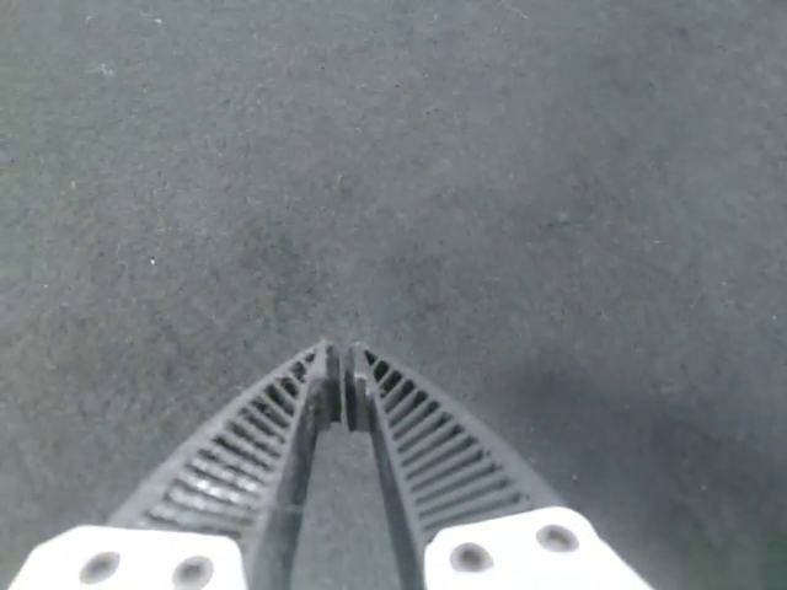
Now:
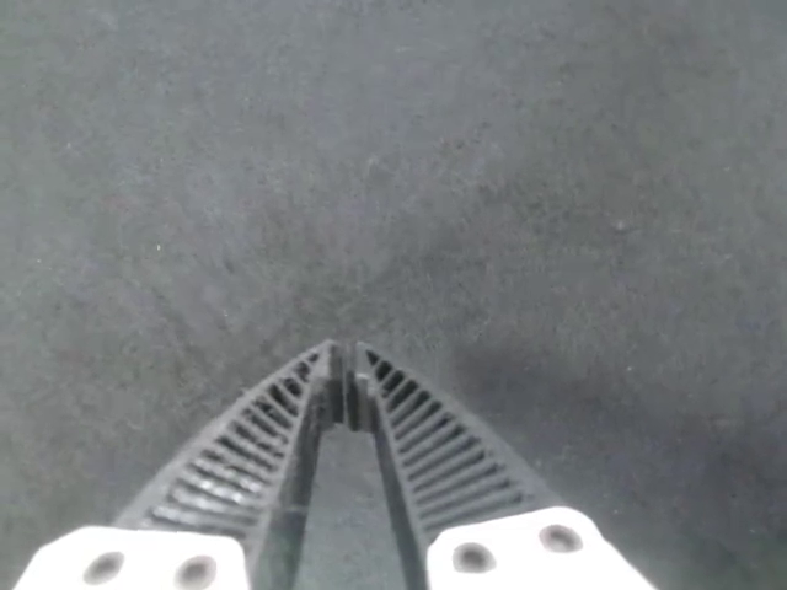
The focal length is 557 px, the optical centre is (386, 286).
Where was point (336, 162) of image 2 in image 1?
[307, 182]
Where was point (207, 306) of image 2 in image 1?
[195, 315]
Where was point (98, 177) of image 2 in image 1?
[100, 210]
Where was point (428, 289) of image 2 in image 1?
[392, 286]
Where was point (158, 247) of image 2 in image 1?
[151, 266]
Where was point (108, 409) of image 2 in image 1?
[107, 414]
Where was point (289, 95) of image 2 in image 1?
[265, 129]
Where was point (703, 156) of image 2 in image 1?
[627, 155]
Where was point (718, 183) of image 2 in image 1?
[641, 177]
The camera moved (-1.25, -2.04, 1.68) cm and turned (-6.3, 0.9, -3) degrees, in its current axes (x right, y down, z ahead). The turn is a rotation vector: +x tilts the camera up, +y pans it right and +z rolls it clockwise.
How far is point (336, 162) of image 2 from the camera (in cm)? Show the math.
In image 1: (307, 182)
Lens distortion: small
Without the rotation = (307, 182) rotated by (6.3, -0.9, 3) degrees = (303, 112)
Shift in y = 112 - 162 = -50 px
Pixels from centre = 112 - 286 = -174 px
Depth = (focal length × move down - pixels from centre × move ahead) / shift = (557 × (-2.04) - (-174) × 1.68) / (-50) = (-1136.28 - (-292.32)) / (-50) = -843.96 / (-50) = 16.9 cm
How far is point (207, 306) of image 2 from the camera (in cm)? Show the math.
In image 1: (195, 315)
Lens distortion: small
Without the rotation = (195, 315) rotated by (6.3, -0.9, 3) degrees = (185, 243)
Shift in y = 243 - 306 = -63 px
Pixels from centre = 243 - 286 = -43 px
Depth = (focal length × move down - pixels from centre × move ahead) / shift = (557 × (-2.04) - (-43) × 1.68) / (-63) = (-1136.28 - (-72.24)) / (-63) = -1064.04 / (-63) = 16.9 cm
